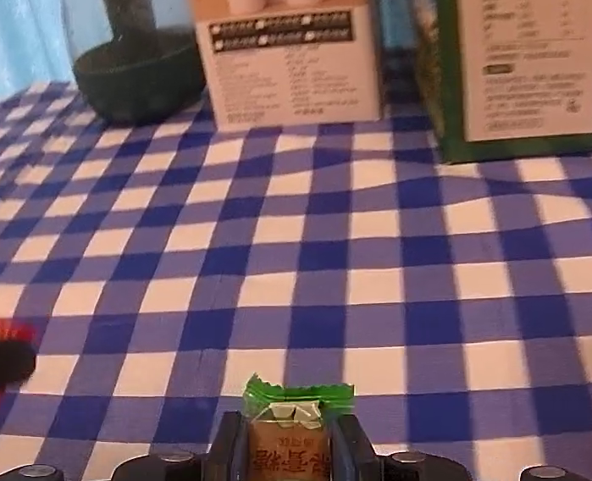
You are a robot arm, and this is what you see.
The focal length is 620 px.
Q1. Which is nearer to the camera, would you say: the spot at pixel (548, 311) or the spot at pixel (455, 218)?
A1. The spot at pixel (548, 311)

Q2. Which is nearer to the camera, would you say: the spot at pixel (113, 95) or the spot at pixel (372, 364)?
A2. The spot at pixel (372, 364)

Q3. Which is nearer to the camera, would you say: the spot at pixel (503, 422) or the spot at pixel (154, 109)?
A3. The spot at pixel (503, 422)

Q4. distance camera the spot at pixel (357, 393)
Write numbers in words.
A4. Twenty-seven centimetres

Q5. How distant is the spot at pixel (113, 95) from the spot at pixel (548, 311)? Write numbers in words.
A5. Forty centimetres

